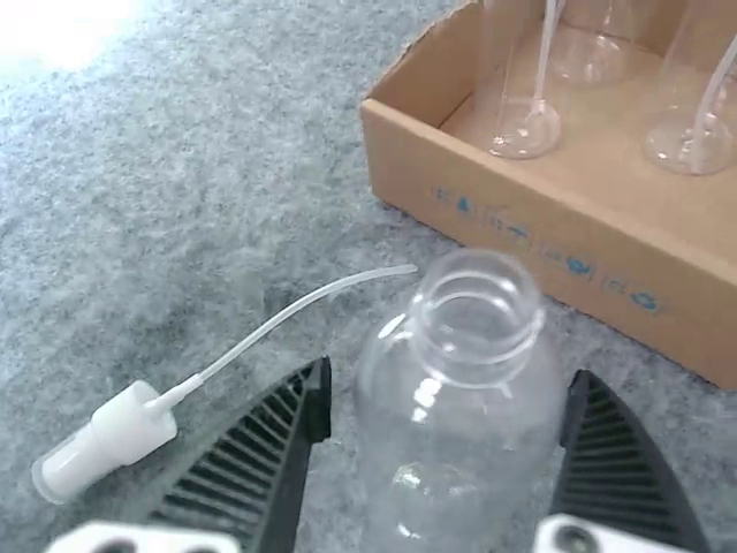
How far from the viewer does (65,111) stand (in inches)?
11.35

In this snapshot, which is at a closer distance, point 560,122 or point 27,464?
point 27,464

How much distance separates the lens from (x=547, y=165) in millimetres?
238

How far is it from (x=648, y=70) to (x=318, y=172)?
0.174 meters

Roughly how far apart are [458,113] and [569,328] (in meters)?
0.122

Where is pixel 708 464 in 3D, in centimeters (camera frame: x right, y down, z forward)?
(10.8, 6.1, 17.0)

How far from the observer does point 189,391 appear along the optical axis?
0.191 meters

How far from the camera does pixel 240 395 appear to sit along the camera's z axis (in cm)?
19.4

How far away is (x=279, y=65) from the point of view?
0.961 feet

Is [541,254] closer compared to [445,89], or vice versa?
[541,254]

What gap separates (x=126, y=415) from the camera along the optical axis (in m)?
0.176

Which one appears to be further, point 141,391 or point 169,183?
point 169,183

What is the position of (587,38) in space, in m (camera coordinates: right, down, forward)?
(0.110, -0.126, 0.274)

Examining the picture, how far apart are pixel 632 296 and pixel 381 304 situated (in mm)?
90

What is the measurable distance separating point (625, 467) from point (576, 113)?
204 millimetres

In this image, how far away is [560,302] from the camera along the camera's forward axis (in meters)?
0.203

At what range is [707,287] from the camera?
14.6cm

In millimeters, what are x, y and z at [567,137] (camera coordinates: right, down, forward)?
(88, -66, 245)

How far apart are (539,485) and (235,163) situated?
0.640ft

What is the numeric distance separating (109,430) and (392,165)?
0.138 metres

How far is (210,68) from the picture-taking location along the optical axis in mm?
297
